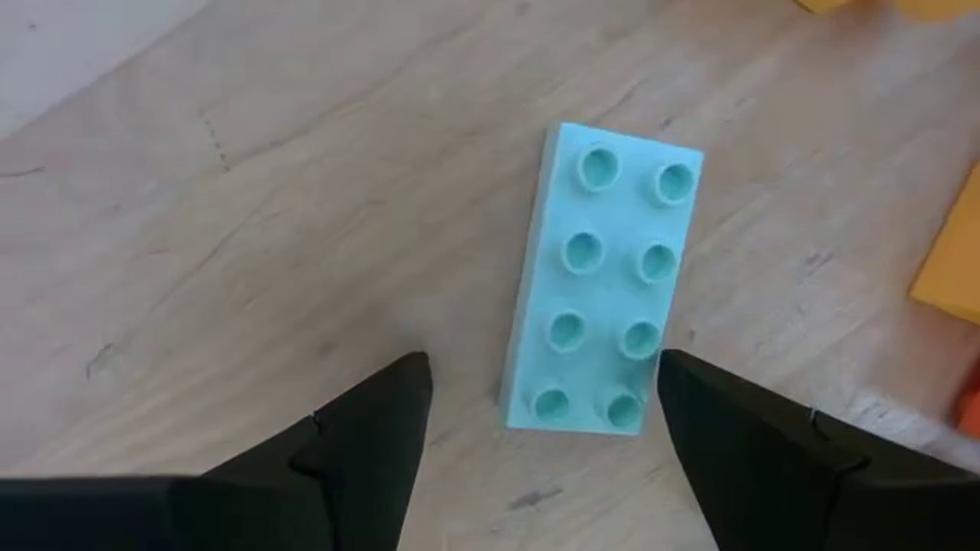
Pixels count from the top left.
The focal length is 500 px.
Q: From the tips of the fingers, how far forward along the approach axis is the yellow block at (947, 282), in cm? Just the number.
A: 1.3
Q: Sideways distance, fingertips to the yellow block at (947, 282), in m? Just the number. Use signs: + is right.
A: 0.097
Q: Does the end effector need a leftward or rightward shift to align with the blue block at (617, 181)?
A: right
